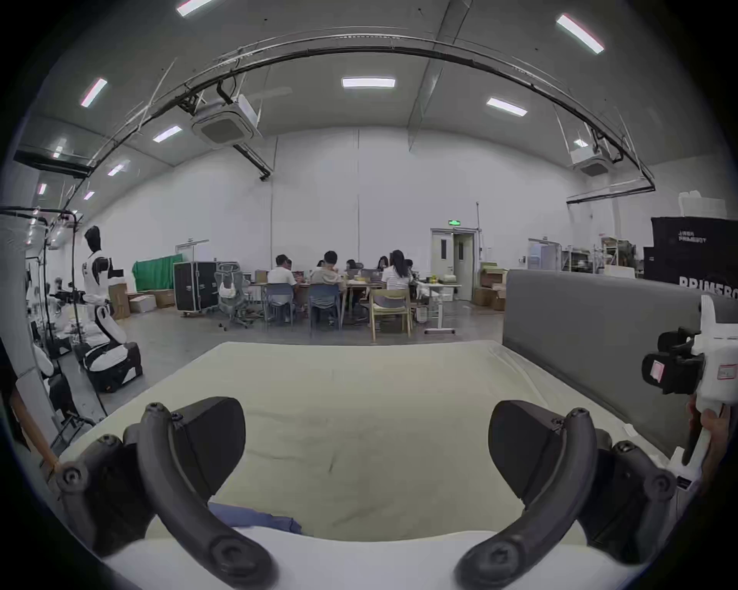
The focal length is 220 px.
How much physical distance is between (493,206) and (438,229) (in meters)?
2.17

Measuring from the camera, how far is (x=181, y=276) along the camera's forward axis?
3.83 meters

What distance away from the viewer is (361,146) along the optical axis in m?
5.55

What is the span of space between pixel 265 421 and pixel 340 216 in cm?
587.0

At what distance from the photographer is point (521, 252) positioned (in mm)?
6162

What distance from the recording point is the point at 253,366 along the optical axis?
40.73 inches

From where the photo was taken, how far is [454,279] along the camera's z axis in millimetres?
3264

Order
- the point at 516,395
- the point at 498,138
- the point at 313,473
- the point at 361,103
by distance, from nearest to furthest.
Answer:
the point at 313,473 < the point at 516,395 < the point at 361,103 < the point at 498,138

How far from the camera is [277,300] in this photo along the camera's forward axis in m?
3.39

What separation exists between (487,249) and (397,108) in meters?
5.00

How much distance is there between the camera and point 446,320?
414.7cm

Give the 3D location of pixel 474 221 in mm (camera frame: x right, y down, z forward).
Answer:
(3235, -2295, 5969)

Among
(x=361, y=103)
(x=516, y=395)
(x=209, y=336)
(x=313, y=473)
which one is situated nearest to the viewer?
(x=313, y=473)

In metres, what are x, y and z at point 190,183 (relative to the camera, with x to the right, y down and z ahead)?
(-6.392, -4.032, 5.376)

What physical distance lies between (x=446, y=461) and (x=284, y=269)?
3430mm

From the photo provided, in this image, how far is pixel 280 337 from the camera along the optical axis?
3.07 meters

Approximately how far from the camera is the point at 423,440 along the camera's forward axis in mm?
559

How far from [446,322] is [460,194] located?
4.25m

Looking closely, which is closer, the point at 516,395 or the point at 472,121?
the point at 516,395

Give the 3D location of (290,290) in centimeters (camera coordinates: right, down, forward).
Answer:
(-128.2, -8.3, 338.2)

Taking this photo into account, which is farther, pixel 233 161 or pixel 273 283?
pixel 233 161

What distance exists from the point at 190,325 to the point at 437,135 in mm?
8400
